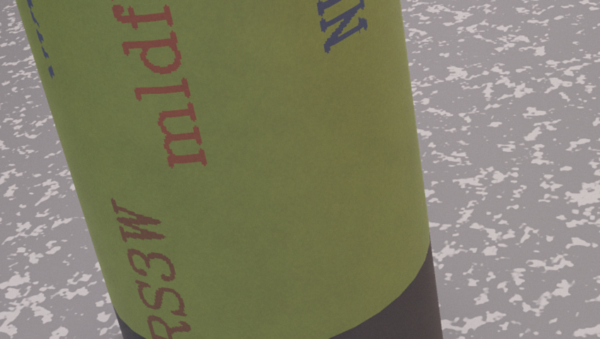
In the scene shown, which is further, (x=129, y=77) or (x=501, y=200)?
(x=501, y=200)

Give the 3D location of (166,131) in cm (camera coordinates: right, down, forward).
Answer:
(-2.4, -0.7, 20.4)

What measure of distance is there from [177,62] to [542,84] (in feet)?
0.733

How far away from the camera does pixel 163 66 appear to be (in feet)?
0.647

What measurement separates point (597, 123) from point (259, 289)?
181 millimetres

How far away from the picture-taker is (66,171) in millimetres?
395

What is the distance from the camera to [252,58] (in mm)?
198

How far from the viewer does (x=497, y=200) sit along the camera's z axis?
33.6 cm

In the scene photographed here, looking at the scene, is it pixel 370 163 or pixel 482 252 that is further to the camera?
pixel 482 252

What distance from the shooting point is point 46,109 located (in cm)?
44.2

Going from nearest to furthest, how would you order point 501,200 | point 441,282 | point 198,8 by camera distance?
point 198,8, point 441,282, point 501,200

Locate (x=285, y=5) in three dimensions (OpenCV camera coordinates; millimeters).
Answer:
(-3, -29, 195)

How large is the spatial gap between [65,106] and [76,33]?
21 mm

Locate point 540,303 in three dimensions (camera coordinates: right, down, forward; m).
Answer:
(0.063, 0.035, 0.292)

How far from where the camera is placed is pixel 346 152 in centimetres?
21.5

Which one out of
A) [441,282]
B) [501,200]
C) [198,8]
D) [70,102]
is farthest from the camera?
[501,200]

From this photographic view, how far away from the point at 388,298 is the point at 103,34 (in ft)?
0.276

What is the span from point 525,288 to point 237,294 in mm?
105

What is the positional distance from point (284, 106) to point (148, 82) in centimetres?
2.5

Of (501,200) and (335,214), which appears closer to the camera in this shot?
(335,214)

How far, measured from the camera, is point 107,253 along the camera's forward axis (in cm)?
23.5

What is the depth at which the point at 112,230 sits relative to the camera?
228mm

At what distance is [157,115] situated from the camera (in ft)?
0.666
